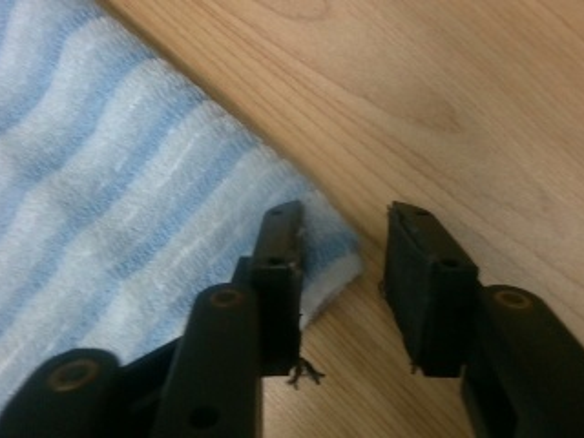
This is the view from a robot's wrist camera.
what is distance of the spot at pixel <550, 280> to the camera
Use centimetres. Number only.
10.7

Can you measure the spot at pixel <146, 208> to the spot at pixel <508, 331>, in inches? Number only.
3.2

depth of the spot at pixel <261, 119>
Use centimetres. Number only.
11.7

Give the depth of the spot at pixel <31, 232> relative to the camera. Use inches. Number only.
4.4

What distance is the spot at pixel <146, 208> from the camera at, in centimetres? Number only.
9.8

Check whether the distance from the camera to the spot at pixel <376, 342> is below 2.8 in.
No

